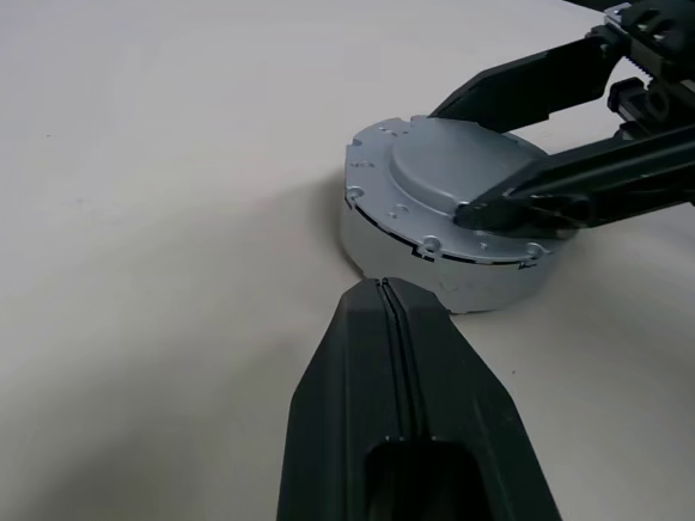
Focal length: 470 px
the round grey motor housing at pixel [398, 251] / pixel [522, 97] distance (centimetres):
8.8
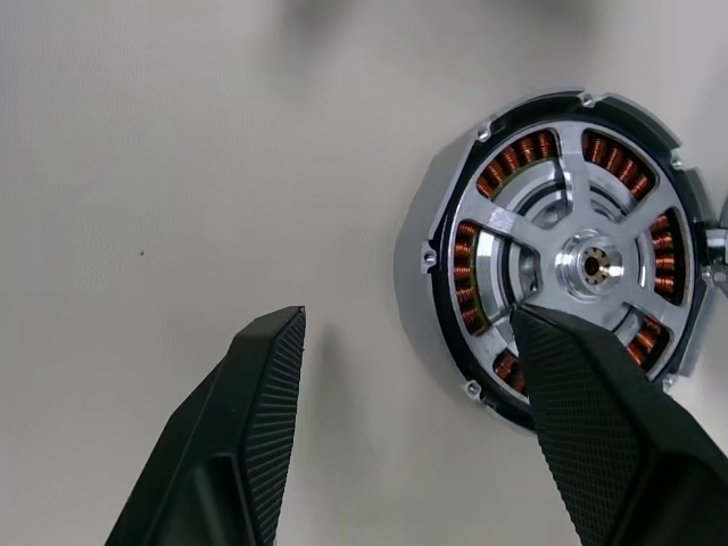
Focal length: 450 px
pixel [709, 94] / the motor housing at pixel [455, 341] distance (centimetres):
13.9
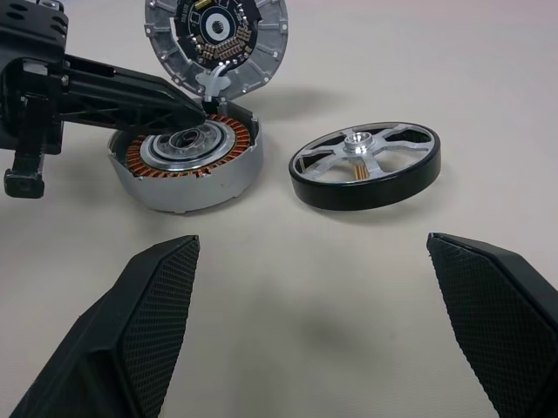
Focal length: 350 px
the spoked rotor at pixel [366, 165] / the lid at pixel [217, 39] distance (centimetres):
13.3
